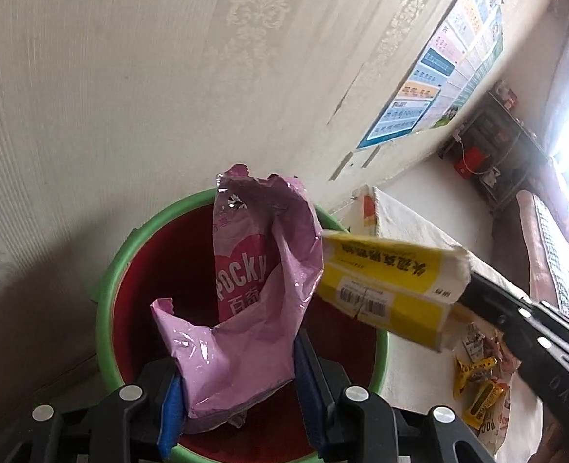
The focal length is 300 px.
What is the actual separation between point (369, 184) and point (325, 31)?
2.776 ft

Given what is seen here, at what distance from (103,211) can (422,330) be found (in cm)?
26.9

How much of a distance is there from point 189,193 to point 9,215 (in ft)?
0.657

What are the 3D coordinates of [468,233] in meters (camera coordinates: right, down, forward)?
(1.167, -0.020, 1.632)

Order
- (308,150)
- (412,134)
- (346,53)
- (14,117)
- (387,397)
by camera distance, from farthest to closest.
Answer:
(412,134) > (308,150) > (346,53) > (387,397) > (14,117)

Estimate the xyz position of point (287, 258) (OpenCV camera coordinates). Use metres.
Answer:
(0.001, 0.011, 0.127)

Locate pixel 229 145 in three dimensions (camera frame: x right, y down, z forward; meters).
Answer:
(-0.057, -0.094, 0.313)

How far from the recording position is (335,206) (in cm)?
95.0

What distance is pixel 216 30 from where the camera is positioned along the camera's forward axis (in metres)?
0.180

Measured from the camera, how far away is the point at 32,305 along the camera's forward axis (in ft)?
0.762

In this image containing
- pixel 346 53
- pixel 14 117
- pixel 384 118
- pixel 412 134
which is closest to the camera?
pixel 14 117

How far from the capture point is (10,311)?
0.206 metres

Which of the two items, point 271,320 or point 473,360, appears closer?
point 271,320

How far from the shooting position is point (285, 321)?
11.5 cm

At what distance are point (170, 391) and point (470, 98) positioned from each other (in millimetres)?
1908

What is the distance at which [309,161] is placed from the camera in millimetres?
507

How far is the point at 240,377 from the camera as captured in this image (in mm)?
98

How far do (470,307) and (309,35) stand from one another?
0.268 m

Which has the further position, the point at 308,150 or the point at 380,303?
the point at 308,150

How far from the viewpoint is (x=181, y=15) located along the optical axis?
0.150 m

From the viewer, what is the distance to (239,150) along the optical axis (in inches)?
13.13

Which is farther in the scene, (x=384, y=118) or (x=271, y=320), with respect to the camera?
(x=384, y=118)

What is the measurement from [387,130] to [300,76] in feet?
1.573
